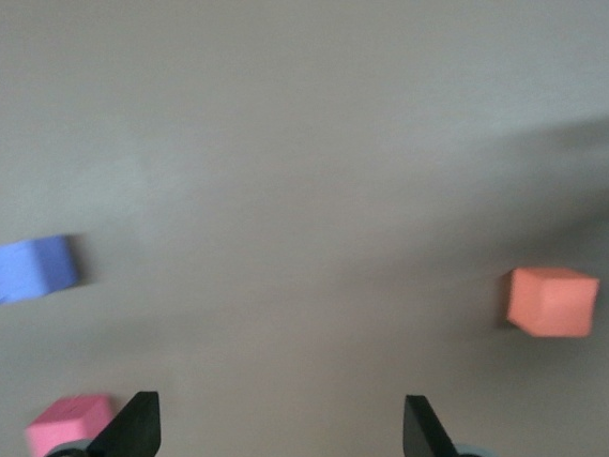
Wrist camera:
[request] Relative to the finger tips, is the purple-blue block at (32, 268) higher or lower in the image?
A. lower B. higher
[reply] B. higher
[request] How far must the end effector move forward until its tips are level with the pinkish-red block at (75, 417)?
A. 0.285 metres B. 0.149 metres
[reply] A. 0.285 metres
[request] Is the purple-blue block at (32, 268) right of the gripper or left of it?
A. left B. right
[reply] A. left
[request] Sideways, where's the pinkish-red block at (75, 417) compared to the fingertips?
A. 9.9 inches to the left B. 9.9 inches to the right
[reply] A. 9.9 inches to the left
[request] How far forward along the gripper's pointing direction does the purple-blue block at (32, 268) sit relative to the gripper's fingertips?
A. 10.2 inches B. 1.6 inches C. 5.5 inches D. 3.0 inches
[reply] A. 10.2 inches
